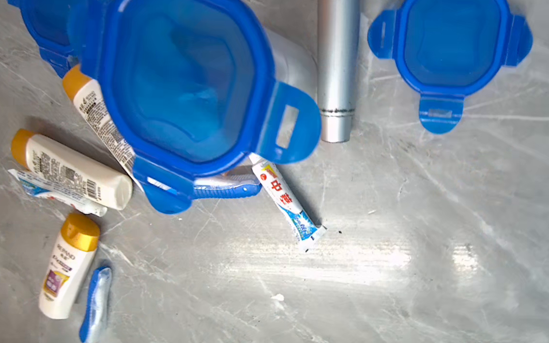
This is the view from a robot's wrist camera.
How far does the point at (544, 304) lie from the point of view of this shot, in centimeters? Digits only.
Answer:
25.4
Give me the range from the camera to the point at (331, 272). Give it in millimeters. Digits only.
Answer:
321
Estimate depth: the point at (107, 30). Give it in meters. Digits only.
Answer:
0.167
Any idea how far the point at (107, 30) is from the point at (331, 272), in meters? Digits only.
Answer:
0.254
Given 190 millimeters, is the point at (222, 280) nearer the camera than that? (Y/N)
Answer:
N
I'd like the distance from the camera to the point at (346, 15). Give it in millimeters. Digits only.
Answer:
235
